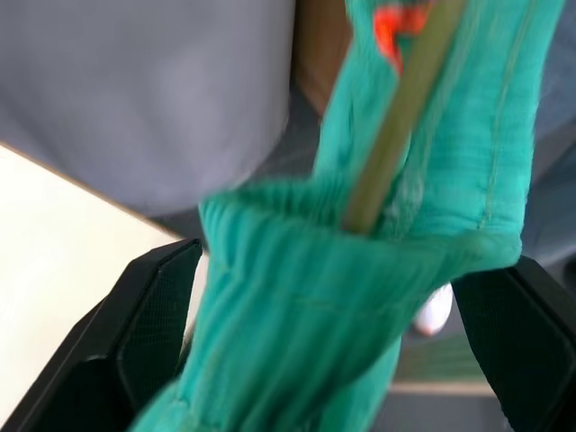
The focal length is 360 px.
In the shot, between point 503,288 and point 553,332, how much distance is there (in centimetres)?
1.5

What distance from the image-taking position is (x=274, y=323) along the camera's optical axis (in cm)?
6.1

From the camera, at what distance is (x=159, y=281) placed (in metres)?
0.074

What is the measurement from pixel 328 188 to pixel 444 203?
26mm

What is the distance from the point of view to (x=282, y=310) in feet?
0.200

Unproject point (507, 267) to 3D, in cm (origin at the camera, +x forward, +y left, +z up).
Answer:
(7.7, -4.9, -1.1)

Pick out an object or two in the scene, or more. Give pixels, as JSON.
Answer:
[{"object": "teal-green fabric shorts", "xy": [377, 233]}, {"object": "thin olive-green wire hanger", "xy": [396, 117]}]

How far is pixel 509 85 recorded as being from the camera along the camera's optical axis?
3.31 inches

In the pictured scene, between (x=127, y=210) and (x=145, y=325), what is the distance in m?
0.190

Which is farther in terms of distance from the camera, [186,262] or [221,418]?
[186,262]

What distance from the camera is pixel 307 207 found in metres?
0.076

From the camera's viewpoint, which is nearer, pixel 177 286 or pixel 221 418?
pixel 221 418

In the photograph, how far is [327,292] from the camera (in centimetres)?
6.1

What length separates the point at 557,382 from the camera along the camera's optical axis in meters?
0.063

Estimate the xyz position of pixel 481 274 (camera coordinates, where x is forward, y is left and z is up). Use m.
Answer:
(0.084, -0.047, -0.014)

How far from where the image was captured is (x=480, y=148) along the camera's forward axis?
83mm
